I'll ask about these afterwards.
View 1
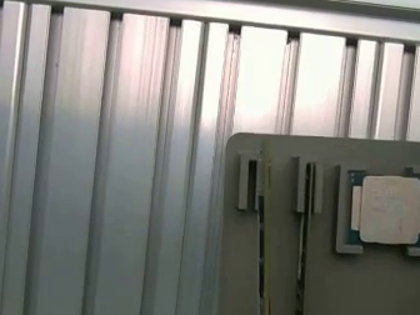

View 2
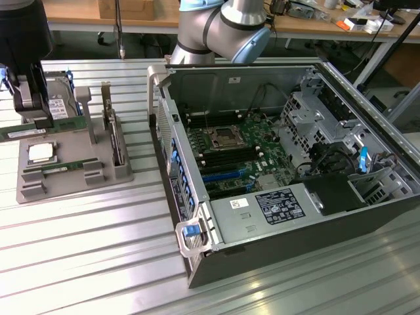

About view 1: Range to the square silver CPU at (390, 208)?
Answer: 12.1 inches
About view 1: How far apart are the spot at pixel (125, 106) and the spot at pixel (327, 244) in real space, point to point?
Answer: 6.4 inches
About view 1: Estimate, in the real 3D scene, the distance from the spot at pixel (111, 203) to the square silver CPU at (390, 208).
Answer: 7.2 inches
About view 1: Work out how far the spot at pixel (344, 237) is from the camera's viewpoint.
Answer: 12.2 inches
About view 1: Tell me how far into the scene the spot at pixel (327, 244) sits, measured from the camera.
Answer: 12.6 inches
